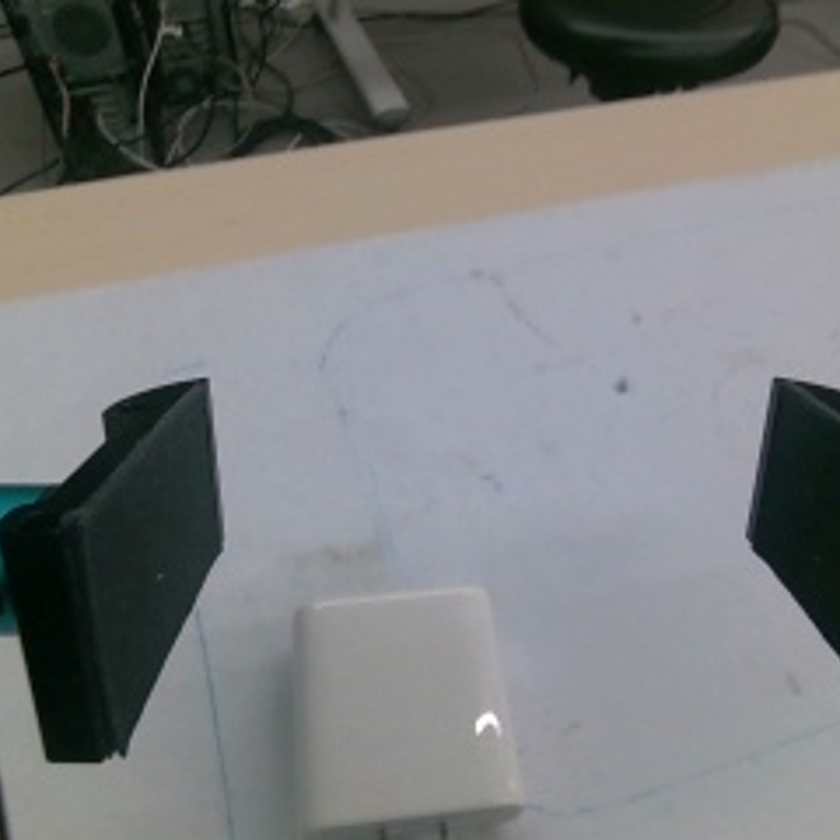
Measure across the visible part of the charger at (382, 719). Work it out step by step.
True span ≈ 4.5 cm
Edges: (295, 727), (507, 708)
Span in pixels = √((507 - 295)² + (727 - 708)²) = 213 px
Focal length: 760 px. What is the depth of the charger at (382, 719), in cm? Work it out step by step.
Distance from the camera = focal length × true span / span in pixels = 760 × 4.5 / 213 = 16.1 cm
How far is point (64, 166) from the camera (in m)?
1.381
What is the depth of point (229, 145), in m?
1.472
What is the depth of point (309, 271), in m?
0.278
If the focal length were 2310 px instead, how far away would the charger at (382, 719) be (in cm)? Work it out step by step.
Distance from the camera = focal length × true span / span in pixels = 2310 × 4.5 / 213 = 48.8 cm
